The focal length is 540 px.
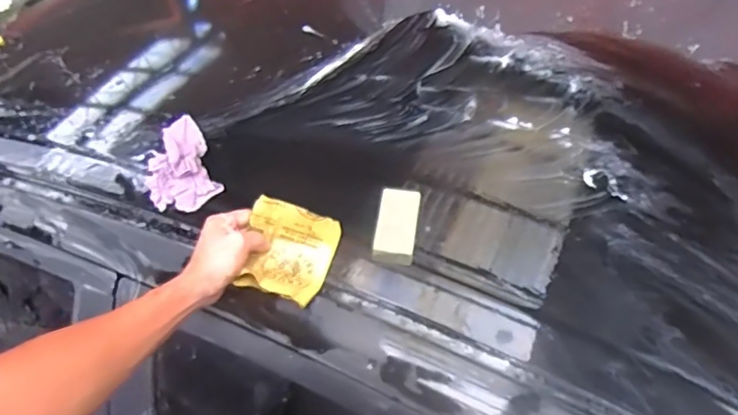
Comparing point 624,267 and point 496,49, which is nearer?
point 624,267

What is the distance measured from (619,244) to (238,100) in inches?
23.70

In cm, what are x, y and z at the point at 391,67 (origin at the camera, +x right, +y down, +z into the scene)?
(3.8, -23.3, 90.7)

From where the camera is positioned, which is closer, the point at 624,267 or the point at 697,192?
the point at 624,267

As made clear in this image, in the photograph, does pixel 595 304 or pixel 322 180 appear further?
pixel 322 180

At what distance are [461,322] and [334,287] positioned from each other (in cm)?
16.2

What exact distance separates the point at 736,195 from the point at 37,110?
1.089 m

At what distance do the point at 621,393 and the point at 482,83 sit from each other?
496mm

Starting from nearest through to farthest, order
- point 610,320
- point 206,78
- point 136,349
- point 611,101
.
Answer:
1. point 136,349
2. point 610,320
3. point 611,101
4. point 206,78

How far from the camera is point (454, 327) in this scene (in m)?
0.659

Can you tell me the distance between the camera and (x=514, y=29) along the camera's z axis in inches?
37.92

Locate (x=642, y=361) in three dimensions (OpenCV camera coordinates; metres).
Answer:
(0.316, 0.178, 0.630)

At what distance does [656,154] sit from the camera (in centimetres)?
79.6

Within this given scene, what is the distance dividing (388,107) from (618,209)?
36.4 centimetres

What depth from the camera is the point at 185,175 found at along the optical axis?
749 millimetres

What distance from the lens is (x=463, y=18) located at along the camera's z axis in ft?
3.213

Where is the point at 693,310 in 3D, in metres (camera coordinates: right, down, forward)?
(0.394, 0.125, 0.659)

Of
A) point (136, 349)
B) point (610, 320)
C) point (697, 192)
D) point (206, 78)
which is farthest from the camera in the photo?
point (206, 78)

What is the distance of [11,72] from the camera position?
1.030 metres

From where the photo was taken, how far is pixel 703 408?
1.996 feet

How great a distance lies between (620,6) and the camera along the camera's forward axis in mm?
992

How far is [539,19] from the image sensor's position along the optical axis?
0.978m

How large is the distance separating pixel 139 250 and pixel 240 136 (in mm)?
221
